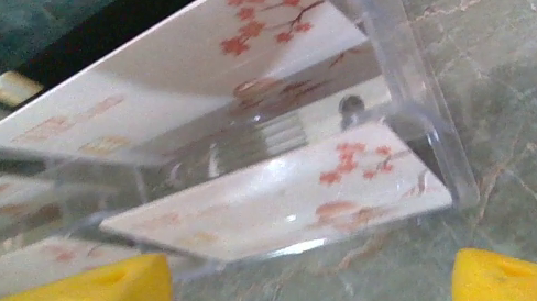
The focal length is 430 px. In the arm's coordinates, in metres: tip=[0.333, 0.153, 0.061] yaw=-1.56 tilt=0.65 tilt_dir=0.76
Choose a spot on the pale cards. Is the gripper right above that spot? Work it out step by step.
Pale cards: at (194, 68)
Spot straight below the gripper: (369, 226)
Offset right in the image ≈ -0.018 m
Offset up in the image ≈ 0.043 m
Image right, in the arm's axes = (cos(yaw), sin(yaw)) = (cos(-1.56), sin(-1.56)) = (0.011, -1.000)
Image up, in the arm's axes = (-sin(yaw), cos(yaw)) = (1.000, 0.011)
Move = offset right × image right + offset up × image up = -0.018 × (0.011, -1.000) + 0.043 × (1.000, 0.011) = (0.043, 0.018) m
Target = tip + move = (0.333, 0.153) + (0.043, 0.018) = (0.376, 0.171) m
Length of the move = √(0.043² + 0.018²) = 0.047 m
Lined up (within 0.02 m)? 0.047 ≥ 0.02, so no
